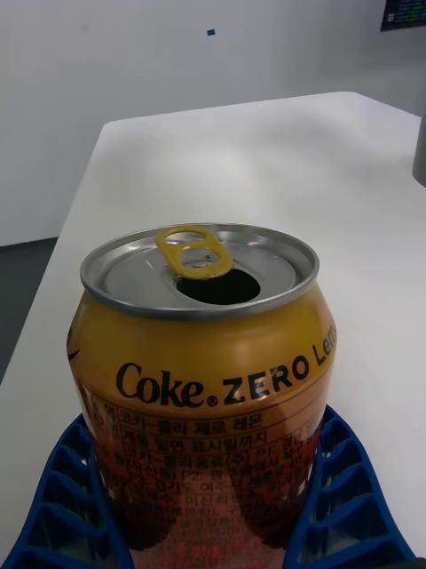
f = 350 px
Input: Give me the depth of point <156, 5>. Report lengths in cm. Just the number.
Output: 131.5
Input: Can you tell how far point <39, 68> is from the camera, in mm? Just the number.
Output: 1413
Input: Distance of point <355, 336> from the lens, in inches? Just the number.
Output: 9.7
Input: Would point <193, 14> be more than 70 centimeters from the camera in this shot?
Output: Yes
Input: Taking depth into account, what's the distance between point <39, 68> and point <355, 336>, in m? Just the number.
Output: 1.694
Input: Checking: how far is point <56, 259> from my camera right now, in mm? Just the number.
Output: 356
